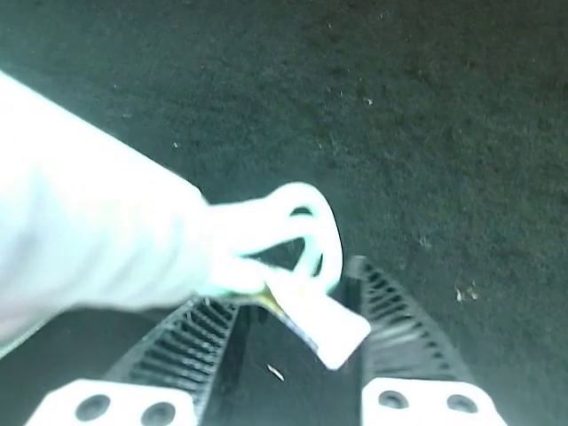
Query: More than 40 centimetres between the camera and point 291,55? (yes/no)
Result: no
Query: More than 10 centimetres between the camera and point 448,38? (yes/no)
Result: yes
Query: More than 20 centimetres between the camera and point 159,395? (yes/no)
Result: no
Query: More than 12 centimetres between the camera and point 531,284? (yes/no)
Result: yes
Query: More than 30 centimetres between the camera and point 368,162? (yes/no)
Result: no
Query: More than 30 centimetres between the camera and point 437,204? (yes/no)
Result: no
